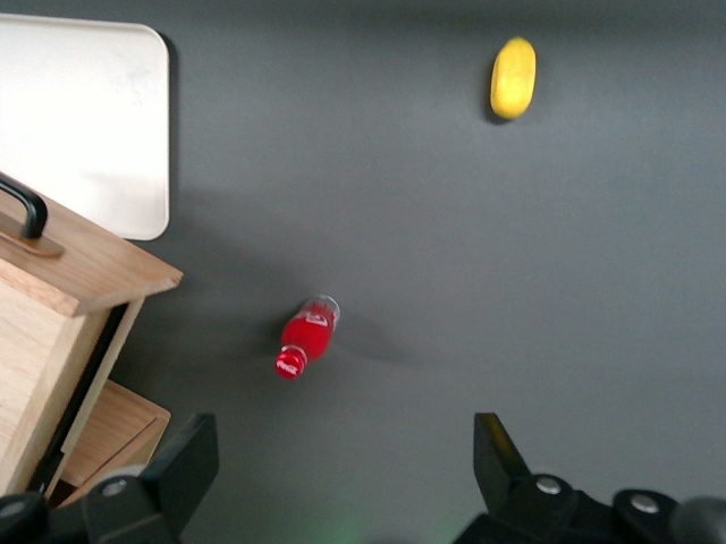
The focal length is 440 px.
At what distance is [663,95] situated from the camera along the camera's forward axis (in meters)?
0.538

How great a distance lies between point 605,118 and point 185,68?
21.15 inches

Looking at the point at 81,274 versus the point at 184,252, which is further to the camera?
the point at 184,252

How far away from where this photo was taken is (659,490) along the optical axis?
25.03 inches

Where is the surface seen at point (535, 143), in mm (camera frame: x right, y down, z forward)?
(214, -165, 554)

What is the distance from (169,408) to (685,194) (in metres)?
0.773

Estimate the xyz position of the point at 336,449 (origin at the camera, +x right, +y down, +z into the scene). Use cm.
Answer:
(-4.7, 26.2, 64.6)

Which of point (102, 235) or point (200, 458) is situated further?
point (102, 235)

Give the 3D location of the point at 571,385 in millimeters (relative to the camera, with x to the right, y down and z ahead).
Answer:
(286, 160, 612)

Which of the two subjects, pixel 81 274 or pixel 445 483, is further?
pixel 445 483

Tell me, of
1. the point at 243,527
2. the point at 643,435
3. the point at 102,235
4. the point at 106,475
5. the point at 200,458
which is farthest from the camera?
the point at 243,527

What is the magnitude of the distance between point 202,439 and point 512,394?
564 millimetres

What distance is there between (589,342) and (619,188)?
0.690 feet

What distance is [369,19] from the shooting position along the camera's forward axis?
53.6 centimetres

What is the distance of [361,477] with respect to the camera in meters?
0.653

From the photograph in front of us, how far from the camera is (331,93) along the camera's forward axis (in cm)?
55.5

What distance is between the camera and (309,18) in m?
0.539

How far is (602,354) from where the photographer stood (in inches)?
23.68

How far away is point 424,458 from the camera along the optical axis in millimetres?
642

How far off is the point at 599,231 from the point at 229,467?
0.629 m

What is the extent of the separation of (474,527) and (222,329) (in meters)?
0.591

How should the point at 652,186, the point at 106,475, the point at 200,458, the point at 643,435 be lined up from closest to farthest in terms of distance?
the point at 200,458, the point at 106,475, the point at 652,186, the point at 643,435

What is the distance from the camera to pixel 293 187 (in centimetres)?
57.9
